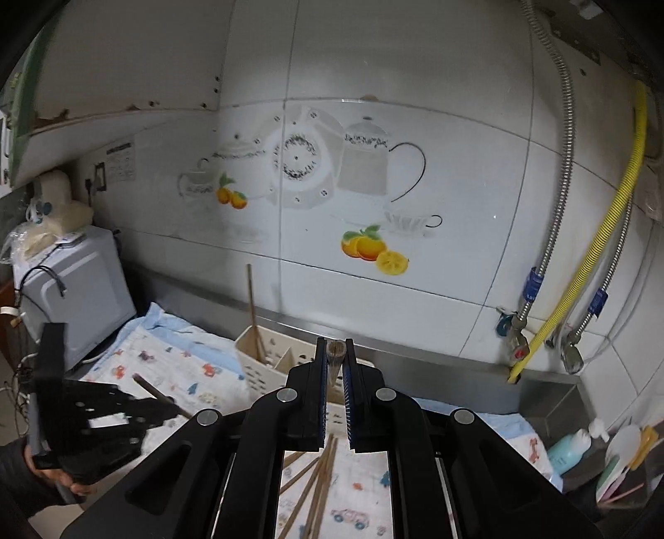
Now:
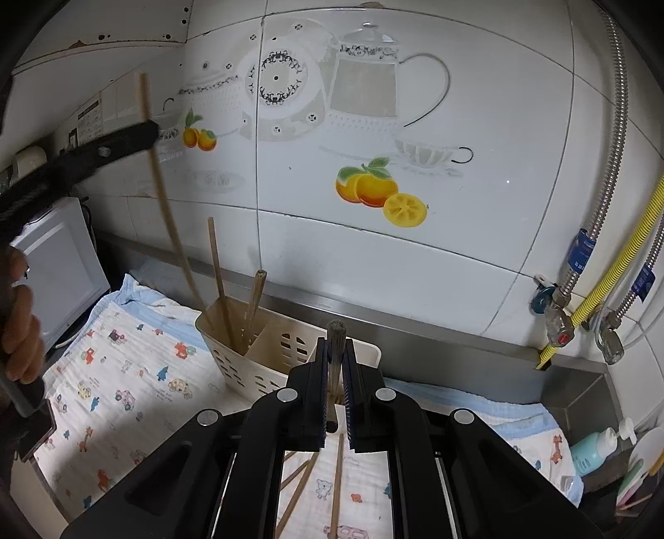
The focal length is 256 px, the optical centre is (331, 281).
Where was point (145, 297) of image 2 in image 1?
[173, 324]
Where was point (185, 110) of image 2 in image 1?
[219, 172]
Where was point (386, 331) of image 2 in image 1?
[382, 354]
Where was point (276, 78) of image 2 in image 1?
[296, 158]
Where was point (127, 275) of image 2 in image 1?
[153, 303]
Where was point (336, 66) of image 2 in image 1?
[342, 152]
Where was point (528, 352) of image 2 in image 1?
[501, 368]
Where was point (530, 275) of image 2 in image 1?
[492, 306]
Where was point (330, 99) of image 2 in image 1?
[337, 179]
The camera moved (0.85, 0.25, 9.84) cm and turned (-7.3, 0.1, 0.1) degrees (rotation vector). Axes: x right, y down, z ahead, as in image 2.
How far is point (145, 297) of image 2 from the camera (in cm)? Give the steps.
Match in image 1: (173, 324)
Lens distortion: too large to triangulate
Estimated depth ≈ 43.7 cm
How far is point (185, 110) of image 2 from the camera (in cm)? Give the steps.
Match in image 1: (219, 172)
Lens distortion: too large to triangulate
Estimated depth ≈ 24.3 cm
